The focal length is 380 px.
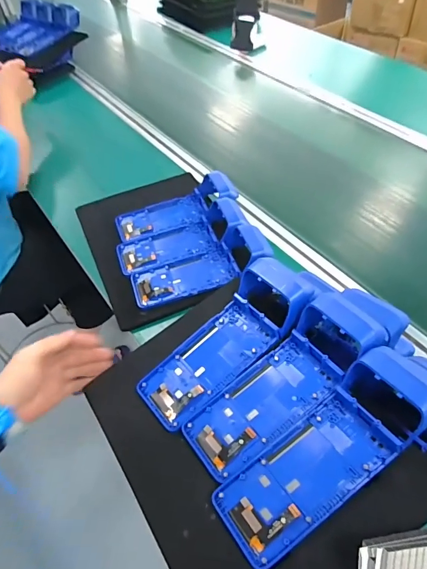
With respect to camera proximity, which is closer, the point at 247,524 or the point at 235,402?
the point at 247,524

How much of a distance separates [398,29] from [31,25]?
1.484 meters

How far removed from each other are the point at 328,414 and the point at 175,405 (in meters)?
0.169

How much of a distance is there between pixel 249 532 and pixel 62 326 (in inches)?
61.19

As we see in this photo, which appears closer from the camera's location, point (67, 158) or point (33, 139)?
point (67, 158)

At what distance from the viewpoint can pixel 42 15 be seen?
1454 mm

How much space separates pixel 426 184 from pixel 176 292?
138.3 centimetres

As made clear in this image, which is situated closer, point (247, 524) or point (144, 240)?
point (247, 524)

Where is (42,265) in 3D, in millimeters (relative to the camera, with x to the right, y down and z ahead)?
(-656, -61, 1528)

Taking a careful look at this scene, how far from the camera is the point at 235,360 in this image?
434 millimetres

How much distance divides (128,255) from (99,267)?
0.060 metres

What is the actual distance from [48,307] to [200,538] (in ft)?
4.638

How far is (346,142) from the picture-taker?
189.1 cm

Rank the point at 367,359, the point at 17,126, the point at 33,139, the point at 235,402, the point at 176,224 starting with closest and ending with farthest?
the point at 367,359 < the point at 235,402 < the point at 176,224 < the point at 17,126 < the point at 33,139

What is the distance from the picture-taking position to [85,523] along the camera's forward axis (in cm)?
102.2

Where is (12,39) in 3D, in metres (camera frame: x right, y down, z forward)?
(-0.681, -0.818, 1.480)

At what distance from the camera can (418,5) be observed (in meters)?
1.708

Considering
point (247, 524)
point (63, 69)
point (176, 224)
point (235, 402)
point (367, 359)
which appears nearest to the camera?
point (247, 524)

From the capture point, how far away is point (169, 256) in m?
0.687

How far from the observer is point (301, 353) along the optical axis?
1.352 feet

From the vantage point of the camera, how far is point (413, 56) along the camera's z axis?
182.7 cm

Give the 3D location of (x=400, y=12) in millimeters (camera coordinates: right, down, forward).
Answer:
(798, -1134, 1783)

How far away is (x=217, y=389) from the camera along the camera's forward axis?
41.5 cm
